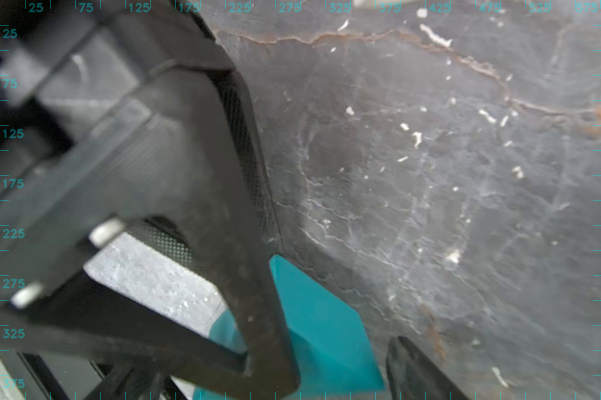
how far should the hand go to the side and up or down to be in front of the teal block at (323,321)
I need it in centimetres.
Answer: Approximately 1.3 cm to the right and 1.4 cm up.
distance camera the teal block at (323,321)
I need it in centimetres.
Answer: About 8.8 cm.
